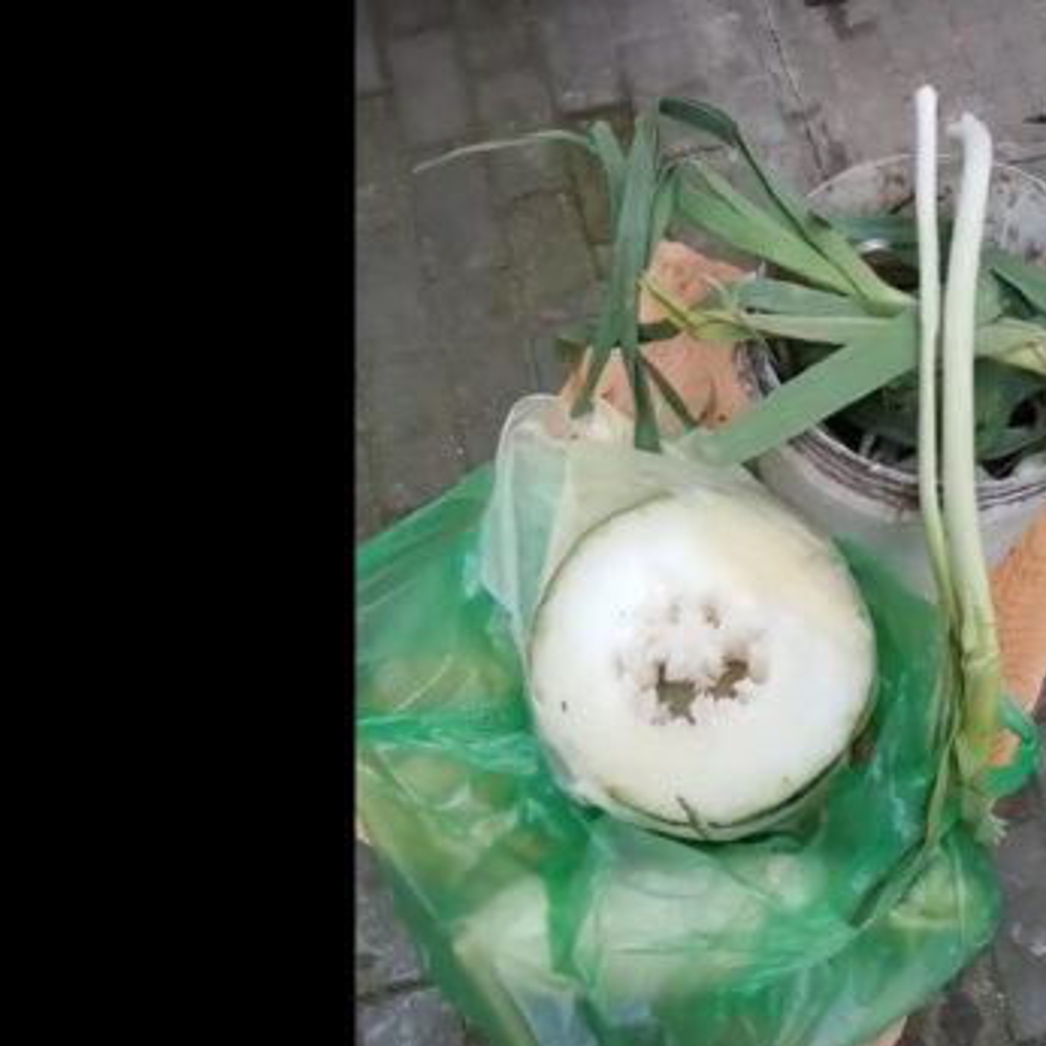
Input: The paving stone located at (1041, 941) to the brown cardboard piece located at (1026, 651), how far (feet)? Answer in a sentence.
Output: From the paving stone located at (1041, 941) to the brown cardboard piece located at (1026, 651) it is 1.0 ft.
Input: What's the distance to the paving stone located at (1041, 941) from the camera position (feet)? Answer in a sentence.
Output: Relative to the camera, the paving stone located at (1041, 941) sits at a depth of 5.9 ft.
